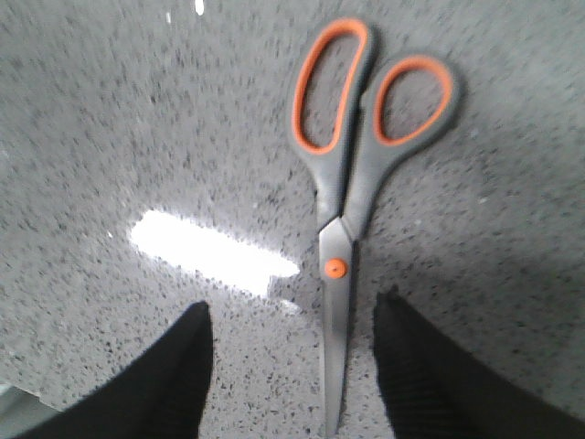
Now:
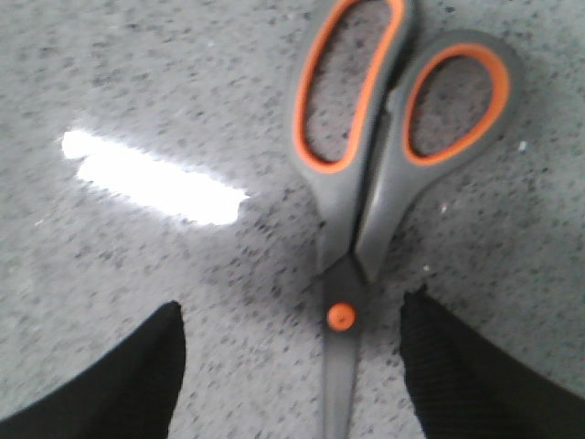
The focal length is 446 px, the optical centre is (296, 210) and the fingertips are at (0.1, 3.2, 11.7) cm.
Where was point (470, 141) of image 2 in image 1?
[429, 124]
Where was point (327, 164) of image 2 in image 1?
[319, 148]
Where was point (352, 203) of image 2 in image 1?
[338, 176]
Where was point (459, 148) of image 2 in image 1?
[420, 130]
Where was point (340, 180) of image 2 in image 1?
[328, 159]
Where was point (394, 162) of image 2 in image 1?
[369, 144]
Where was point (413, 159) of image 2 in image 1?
[384, 141]
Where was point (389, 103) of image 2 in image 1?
[363, 101]
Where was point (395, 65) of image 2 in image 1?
[366, 74]
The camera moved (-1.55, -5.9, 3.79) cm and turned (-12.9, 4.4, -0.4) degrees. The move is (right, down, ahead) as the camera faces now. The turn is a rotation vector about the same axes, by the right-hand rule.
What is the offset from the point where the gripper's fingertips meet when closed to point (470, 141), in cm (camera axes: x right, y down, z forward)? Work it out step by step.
Match in image 1: (429, 124)
Lens distortion: small
With the camera's turn undone = (429, 124) rotated by (12.9, -4.4, 0.4) degrees = (401, 17)
Parallax in y = 17 - 141 = -124 px
Pixels from centre = 17 - 210 = -193 px
Depth = (focal length * move down - pixels from centre * move ahead) / parallax = (446 * (-5.9) - (-193) * 3.79) / (-124) = (-2631.4 - (-731.47)) / (-124) = -1899.93 / (-124) = 15.3 cm
Right of the camera = (x - centre x) * depth / focal length = (470 - 296) * 15.3 / 446 = 6.0 cm
Down from the camera = (y - centre y) * depth / focal length = (141 - 210) * 15.3 / 446 = -2.4 cm
Offset = (right, down, depth) - fingertips = (6.0, -2.4, 15.3) - (0.1, 3.2, 11.7) = (5.9, -5.6, 3.6) cm
Would the fingertips close on that exact spot? no
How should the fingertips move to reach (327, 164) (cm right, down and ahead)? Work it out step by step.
Match in image 1: (319, 148)
Lens distortion: small
With the camera's turn undone = (319, 148) rotated by (12.9, -4.4, 0.4) degrees = (286, 41)
Parallax in y = 41 - 164 = -123 px
Pixels from centre = 41 - 210 = -169 px
Depth = (focal length * move down - pixels from centre * move ahead) / parallax = (446 * (-5.9) - (-169) * 3.79) / (-123) = (-2631.4 - (-640.51)) / (-123) = -1990.89 / (-123) = 16.2 cm
Right of the camera = (x - centre x) * depth / focal length = (327 - 296) * 16.2 / 446 = 1.1 cm
Down from the camera = (y - centre y) * depth / focal length = (164 - 210) * 16.2 / 446 = -1.7 cm
Offset = (right, down, depth) - fingertips = (1.1, -1.7, 16.2) - (0.1, 3.2, 11.7) = (1.0, -4.9, 4.5) cm
Would the fingertips close on that exact spot? no
